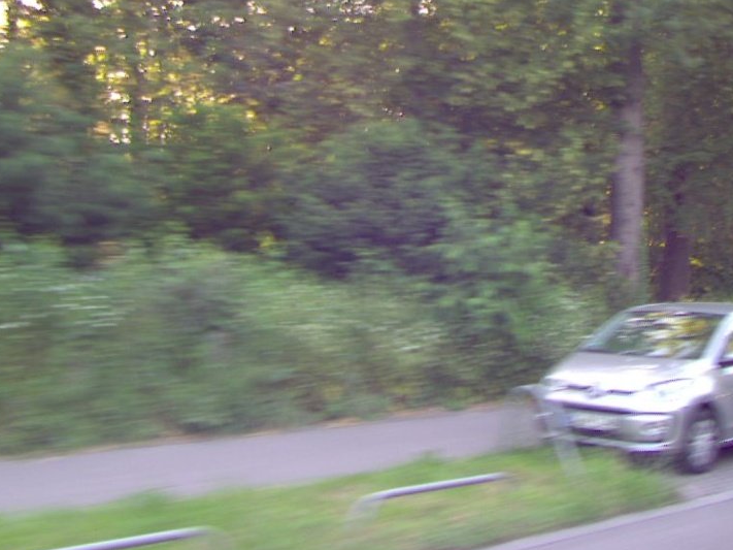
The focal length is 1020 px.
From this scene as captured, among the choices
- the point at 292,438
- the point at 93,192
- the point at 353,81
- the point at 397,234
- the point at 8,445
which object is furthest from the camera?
the point at 353,81

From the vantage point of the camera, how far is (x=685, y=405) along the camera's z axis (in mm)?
8888

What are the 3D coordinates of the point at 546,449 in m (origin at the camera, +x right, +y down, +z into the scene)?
(1.57, 1.46, 8.93)

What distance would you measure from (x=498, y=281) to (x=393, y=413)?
252 cm

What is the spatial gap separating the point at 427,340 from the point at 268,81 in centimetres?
1345

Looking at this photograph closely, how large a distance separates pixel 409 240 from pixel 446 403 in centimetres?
264

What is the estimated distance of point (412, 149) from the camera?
607 inches

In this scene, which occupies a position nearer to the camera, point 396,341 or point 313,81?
point 396,341

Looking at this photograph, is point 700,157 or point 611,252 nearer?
point 611,252

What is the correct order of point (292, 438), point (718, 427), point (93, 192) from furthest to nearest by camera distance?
point (93, 192)
point (292, 438)
point (718, 427)

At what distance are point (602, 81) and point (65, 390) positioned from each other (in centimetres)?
1308

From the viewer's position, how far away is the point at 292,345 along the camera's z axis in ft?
36.4

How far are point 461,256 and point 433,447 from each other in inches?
198

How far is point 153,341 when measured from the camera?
34.0 feet

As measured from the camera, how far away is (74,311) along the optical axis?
979 centimetres

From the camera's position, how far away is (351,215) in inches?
557

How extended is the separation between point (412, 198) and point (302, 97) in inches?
304

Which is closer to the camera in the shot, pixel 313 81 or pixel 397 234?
pixel 397 234

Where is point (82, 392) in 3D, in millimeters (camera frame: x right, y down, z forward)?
(-2689, 1070, 9656)

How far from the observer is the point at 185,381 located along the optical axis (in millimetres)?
10874

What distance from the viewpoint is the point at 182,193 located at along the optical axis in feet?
49.2

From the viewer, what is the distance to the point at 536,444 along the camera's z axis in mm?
9281

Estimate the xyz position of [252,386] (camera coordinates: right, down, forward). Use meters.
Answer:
(-1.22, 1.14, 10.87)
